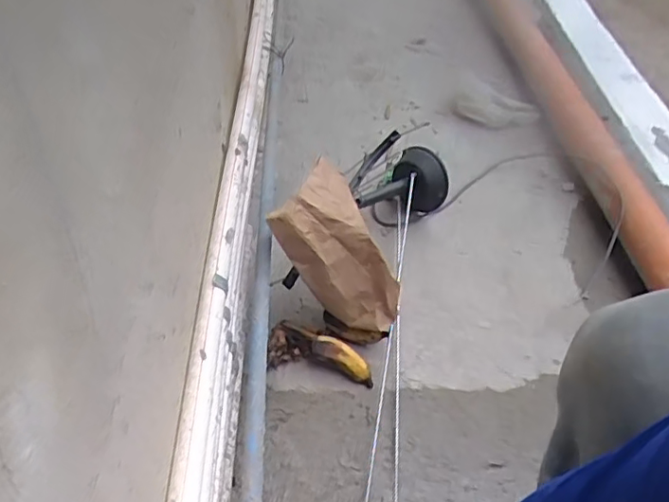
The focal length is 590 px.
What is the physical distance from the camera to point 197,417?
501 millimetres

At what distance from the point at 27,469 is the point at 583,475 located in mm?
268

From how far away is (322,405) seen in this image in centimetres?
80.1

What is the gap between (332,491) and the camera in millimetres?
737

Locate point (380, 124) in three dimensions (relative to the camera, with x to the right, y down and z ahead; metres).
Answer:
(0.094, -0.258, 1.202)

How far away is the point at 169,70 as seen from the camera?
0.43 metres

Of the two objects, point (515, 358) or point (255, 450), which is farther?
point (515, 358)

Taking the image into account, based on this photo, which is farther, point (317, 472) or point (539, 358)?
point (539, 358)

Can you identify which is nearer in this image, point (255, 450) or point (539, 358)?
point (255, 450)

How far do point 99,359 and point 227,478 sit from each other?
0.45m

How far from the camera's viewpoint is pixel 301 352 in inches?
32.97

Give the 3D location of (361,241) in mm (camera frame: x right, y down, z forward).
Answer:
(36, -13, 779)

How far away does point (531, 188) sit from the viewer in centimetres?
119.2

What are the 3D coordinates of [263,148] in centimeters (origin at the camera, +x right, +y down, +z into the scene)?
(-10.8, -15.8, 90.6)

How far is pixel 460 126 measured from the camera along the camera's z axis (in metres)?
1.28

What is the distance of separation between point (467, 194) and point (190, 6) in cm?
75.9

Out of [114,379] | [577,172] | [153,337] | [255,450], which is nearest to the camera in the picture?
[114,379]

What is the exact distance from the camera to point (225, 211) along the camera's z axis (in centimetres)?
65.7

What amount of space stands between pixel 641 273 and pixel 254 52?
77.3 centimetres

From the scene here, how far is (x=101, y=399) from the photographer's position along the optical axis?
0.30m

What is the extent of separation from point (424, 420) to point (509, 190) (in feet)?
1.85

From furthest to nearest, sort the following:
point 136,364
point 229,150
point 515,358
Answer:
point 515,358, point 229,150, point 136,364

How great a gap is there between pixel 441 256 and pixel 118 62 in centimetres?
78.3
